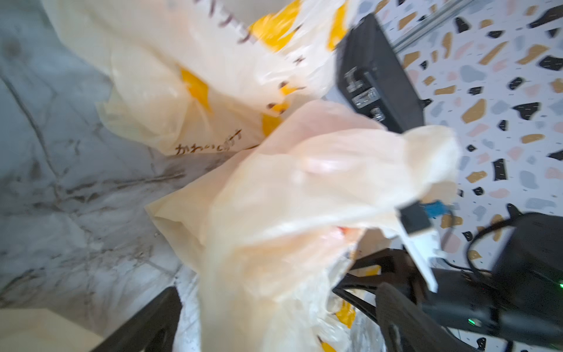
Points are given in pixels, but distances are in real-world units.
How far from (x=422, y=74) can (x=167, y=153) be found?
794mm

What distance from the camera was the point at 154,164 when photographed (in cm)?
17.0

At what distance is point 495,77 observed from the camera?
51.9cm

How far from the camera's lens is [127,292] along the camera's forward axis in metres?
0.14

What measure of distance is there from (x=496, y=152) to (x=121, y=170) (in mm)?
793

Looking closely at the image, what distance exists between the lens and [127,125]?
164 millimetres

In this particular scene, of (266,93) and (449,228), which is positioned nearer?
(266,93)

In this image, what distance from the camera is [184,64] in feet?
0.39

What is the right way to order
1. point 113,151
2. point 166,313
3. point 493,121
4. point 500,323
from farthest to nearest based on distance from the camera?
point 493,121 > point 500,323 > point 113,151 > point 166,313

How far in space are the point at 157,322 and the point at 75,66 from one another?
0.19 metres

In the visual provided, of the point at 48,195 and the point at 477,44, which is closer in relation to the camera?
the point at 48,195

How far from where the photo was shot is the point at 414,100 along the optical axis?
20.48 inches

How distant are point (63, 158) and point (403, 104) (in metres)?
0.55

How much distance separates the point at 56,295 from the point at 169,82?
0.498ft

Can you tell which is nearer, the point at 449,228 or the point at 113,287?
the point at 113,287

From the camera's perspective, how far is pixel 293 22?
15.3 centimetres

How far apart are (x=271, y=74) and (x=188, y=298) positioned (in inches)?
7.11

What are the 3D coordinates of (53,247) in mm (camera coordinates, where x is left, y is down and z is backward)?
(145, 39, -126)

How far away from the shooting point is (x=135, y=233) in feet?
0.51

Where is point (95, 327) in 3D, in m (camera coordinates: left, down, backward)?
(0.122, 0.091, -0.131)

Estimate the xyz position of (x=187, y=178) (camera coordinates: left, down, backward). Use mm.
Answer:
(85, -3, -186)

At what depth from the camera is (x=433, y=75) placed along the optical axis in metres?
0.62

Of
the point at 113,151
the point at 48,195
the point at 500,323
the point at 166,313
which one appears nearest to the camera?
the point at 166,313
